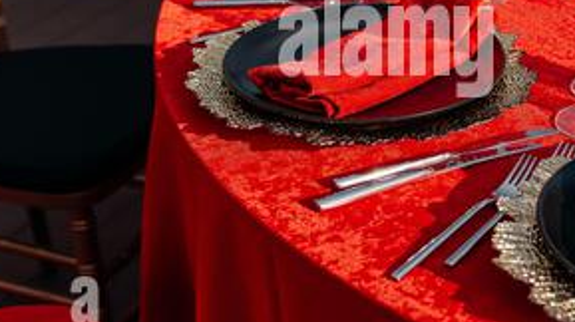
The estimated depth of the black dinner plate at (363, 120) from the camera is 1.7 metres.
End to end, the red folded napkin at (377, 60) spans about 0.2 metres.
